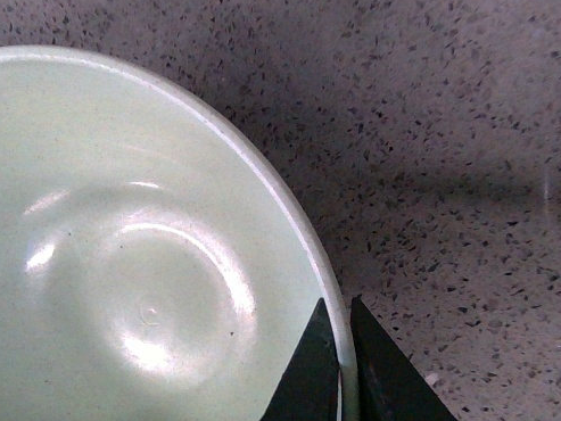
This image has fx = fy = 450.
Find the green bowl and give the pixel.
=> (97, 273)
